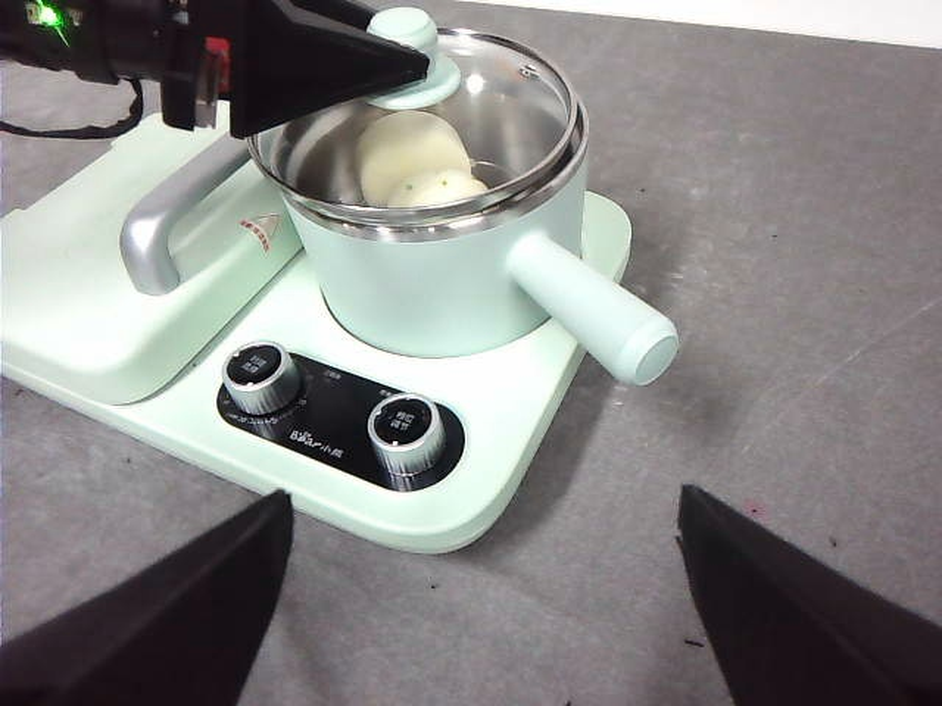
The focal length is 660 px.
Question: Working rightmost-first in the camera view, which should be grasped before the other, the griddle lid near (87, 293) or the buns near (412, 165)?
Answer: the buns

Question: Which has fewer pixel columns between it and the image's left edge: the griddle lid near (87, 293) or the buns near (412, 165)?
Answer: the griddle lid

